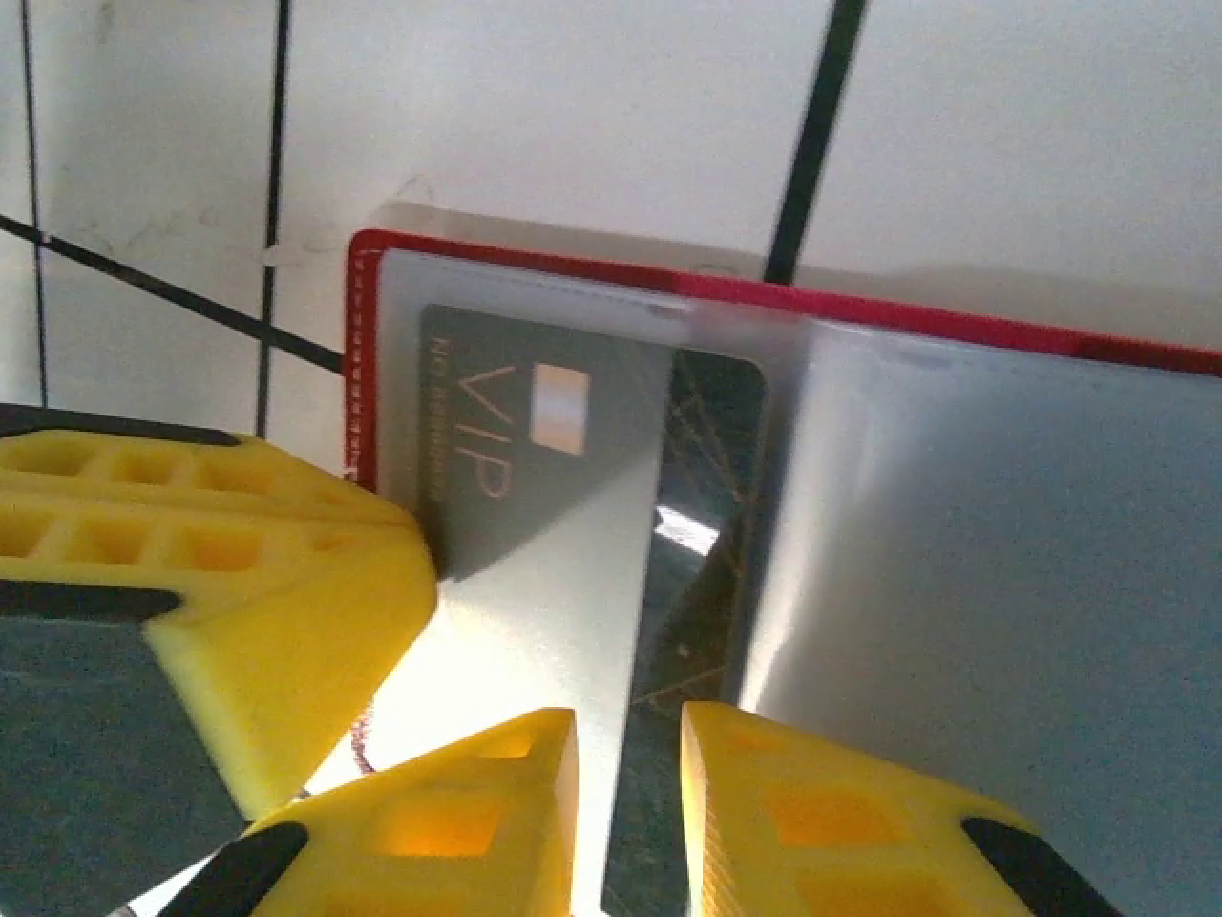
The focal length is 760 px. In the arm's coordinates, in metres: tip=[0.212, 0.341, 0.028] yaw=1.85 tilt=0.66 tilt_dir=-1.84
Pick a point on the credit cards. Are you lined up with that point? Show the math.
Credit cards: pixel (573, 553)
Spot straight below the gripper: (664, 716)
Offset right in the image ≈ -0.014 m
Offset up in the image ≈ 0.021 m
Image right, in the arm's axes = (cos(yaw), sin(yaw)) = (cos(1.85), sin(1.85)) = (-0.276, 0.961)
Image up, in the arm's axes = (-sin(yaw), cos(yaw)) = (-0.961, -0.276)
Move = offset right × image right + offset up × image up = -0.014 × (-0.276, 0.961) + 0.021 × (-0.961, -0.276) = (-0.016, -0.019) m
Goal = tip + move = (0.212, 0.341) + (-0.016, -0.019) = (0.196, 0.322) m
Length of the move = √((-0.016)² + (-0.019)²) = 0.025 m
Lined up (within 0.02 m)? 0.025 ≥ 0.02, so no
